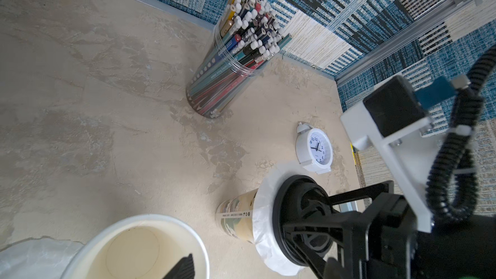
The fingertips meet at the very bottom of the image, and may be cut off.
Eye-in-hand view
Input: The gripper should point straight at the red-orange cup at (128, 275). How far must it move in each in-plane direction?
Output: 7 inches to the left and 6 inches down
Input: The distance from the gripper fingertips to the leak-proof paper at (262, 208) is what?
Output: about 4 inches
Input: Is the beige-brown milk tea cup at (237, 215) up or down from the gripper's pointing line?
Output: down
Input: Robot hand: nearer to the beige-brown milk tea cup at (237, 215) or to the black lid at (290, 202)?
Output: the black lid
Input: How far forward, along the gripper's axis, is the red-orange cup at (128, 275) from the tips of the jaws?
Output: about 4 inches
